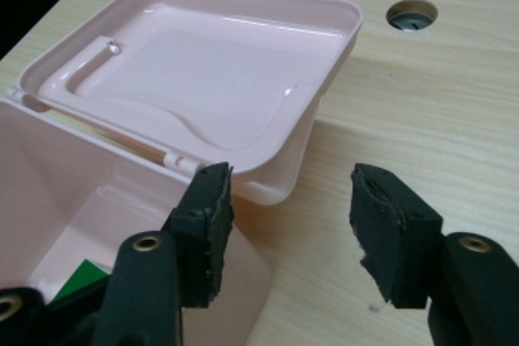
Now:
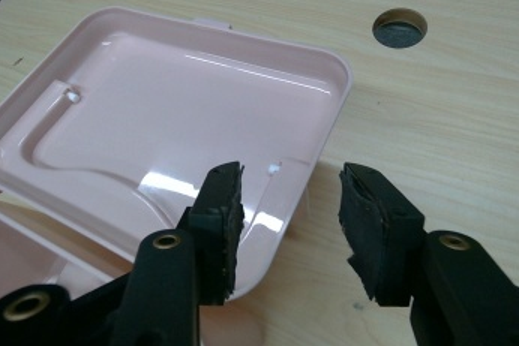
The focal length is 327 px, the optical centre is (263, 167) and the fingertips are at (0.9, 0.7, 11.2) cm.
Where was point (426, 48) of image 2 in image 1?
[437, 30]
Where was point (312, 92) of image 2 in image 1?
[325, 38]
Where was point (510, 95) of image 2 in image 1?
[518, 66]
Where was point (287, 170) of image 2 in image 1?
[299, 89]
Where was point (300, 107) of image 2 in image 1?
[315, 52]
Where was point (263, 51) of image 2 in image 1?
[283, 7]
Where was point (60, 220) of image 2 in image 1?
[104, 126]
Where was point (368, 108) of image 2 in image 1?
[380, 80]
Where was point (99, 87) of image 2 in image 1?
[138, 44]
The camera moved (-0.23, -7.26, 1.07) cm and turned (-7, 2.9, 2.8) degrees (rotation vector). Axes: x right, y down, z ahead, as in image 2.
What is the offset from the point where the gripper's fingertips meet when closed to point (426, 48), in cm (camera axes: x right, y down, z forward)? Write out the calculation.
In image 1: (437, 30)
Lens distortion: small
With the camera's turn undone = (437, 30) rotated by (7, -2.9, -2.8) degrees = (418, -24)
Parallax in y = -24 - 48 = -72 px
Pixels from centre = -24 - 167 = -191 px
Depth = (focal length × move down - pixels from centre × move ahead) / parallax = (327 × (-7.26) - (-191) × 1.07) / (-72) = (-2374.02 - (-204.37)) / (-72) = -2169.65 / (-72) = 30.1 cm
Right of the camera ≈ 15.2 cm
Down from the camera ≈ -11.0 cm
From the fingertips = (right, down, depth) - fingertips = (15.2, -11.0, 30.1) - (0.9, 0.7, 11.2) = (14.3, -11.7, 18.9) cm
Would the fingertips close on that exact spot? no
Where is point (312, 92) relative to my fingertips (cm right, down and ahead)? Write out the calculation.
In image 1: (325, 38)
Lens distortion: small
With the camera's turn undone = (325, 38) rotated by (7, -2.9, -2.8) degrees = (303, -12)
Parallax in y = -12 - 92 = -104 px
Pixels from centre = -12 - 167 = -179 px
Depth = (focal length × move down - pixels from centre × move ahead) / parallax = (327 × (-7.26) - (-179) × 1.07) / (-104) = (-2374.02 - (-191.53)) / (-104) = -2182.49 / (-104) = 21.0 cm
Right of the camera = (x - centre x) × depth / focal length = (312 - 263) × 21.0 / 327 = 3.1 cm
Down from the camera = (y - centre y) × depth / focal length = (92 - 167) × 21.0 / 327 = -4.8 cm
From the fingertips = (right, down, depth) - fingertips = (3.1, -4.8, 21.0) - (0.9, 0.7, 11.2) = (2.2, -5.5, 9.8) cm
Would the fingertips close on that exact spot? no
